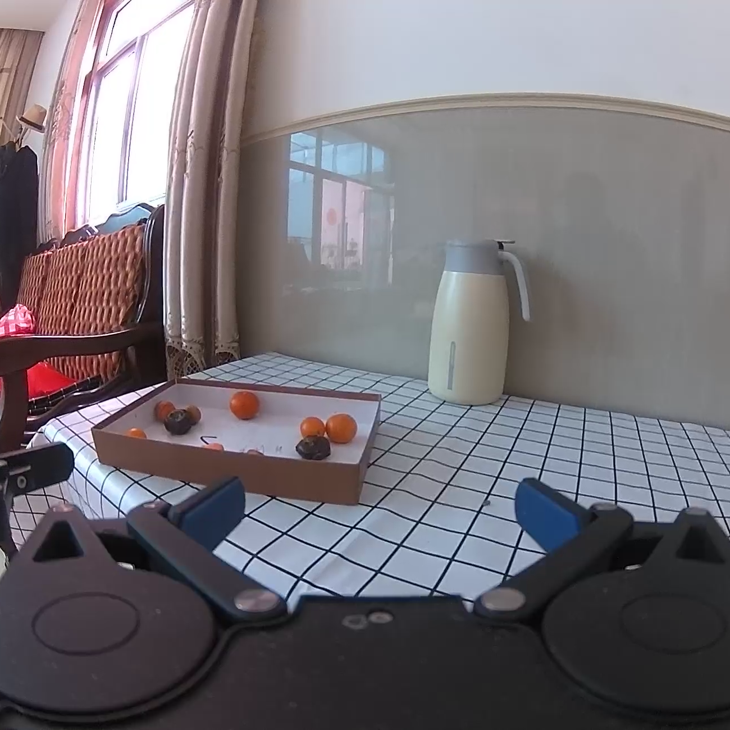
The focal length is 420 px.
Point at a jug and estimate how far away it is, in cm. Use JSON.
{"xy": [468, 341], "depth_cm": 66.2}
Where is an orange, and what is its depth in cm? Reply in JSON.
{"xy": [340, 427], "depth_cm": 52.5}
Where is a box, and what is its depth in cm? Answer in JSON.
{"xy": [278, 472], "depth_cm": 40.2}
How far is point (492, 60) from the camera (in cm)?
62.3
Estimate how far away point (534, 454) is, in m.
0.522
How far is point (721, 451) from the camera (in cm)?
49.8
